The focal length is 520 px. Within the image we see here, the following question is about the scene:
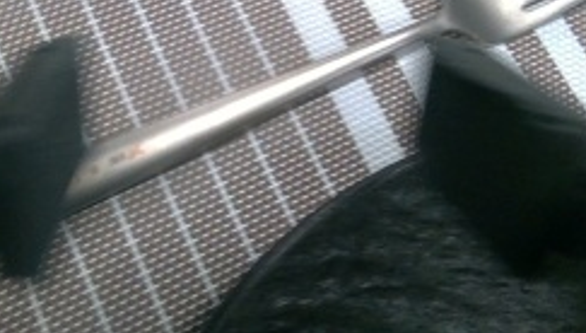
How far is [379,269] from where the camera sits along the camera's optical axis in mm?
117

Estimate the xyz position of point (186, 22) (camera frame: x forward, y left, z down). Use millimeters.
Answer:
(135, 28, -38)

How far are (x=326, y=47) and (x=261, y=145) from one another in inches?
1.33

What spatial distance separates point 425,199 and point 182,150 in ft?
0.190

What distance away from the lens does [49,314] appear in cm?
11.5

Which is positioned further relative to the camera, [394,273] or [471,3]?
[471,3]

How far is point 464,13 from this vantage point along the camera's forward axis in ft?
0.513

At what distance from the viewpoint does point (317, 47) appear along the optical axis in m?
0.143

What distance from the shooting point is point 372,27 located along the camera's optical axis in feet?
0.488

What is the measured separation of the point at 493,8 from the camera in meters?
0.159

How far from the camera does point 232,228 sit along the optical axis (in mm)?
129

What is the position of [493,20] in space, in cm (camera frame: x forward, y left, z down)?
(15.8, -5.8, -4.3)

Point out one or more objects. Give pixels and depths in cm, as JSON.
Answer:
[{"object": "silver fork", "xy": [276, 95], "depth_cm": 13.8}, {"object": "black plate", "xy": [384, 314], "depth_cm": 11.9}]

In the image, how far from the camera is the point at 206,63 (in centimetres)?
13.4

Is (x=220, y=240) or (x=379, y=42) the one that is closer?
(x=220, y=240)

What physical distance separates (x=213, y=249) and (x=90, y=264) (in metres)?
0.029

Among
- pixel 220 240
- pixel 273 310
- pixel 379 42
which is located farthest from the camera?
pixel 379 42

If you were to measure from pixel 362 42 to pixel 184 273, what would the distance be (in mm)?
79
